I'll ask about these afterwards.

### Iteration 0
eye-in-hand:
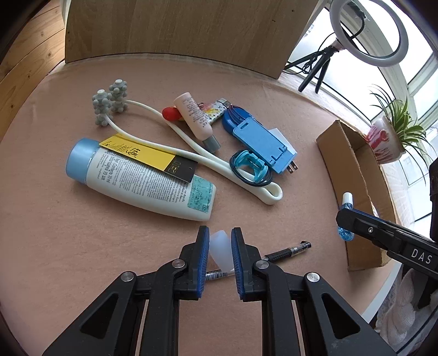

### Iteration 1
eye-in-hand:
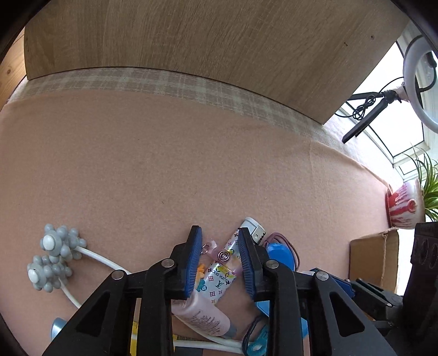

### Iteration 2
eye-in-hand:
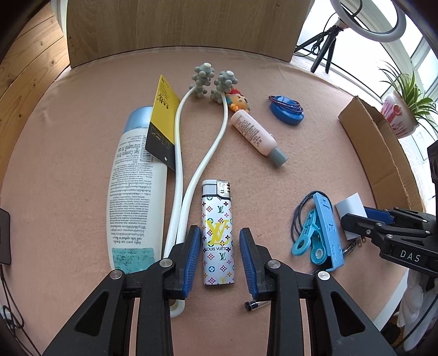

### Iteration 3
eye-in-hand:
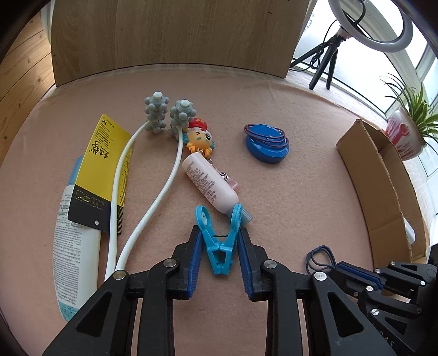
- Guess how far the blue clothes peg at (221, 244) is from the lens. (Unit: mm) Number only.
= 113
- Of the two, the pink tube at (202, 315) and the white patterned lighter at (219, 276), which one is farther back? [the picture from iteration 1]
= white patterned lighter
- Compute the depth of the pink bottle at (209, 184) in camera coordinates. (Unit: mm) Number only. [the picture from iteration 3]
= 129
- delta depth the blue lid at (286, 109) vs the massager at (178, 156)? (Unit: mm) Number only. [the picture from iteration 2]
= 56
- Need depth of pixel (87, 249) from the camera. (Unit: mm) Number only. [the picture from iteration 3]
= 82
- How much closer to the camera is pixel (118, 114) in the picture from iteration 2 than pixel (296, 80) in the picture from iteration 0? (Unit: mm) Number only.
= 277
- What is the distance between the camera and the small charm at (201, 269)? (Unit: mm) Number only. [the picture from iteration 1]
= 111
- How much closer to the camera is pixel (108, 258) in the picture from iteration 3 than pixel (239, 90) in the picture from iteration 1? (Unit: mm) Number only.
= 108
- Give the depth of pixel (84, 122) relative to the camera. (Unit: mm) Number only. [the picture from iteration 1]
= 113
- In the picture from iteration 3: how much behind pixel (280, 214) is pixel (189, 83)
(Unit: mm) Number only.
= 74
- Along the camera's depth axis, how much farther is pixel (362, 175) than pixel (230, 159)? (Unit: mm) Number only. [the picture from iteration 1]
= 124
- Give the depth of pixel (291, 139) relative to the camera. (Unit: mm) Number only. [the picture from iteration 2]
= 189
